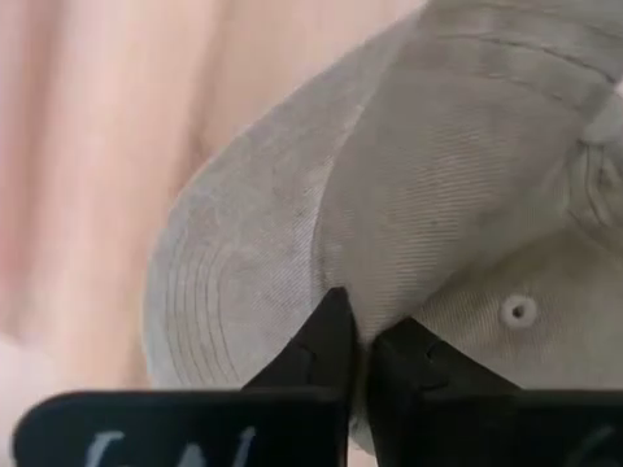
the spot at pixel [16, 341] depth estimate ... 22.5 cm
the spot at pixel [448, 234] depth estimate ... 10.8 cm
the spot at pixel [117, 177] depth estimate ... 20.4 cm
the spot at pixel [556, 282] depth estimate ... 13.5 cm
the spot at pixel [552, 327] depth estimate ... 13.4 cm
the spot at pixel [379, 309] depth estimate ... 8.8 cm
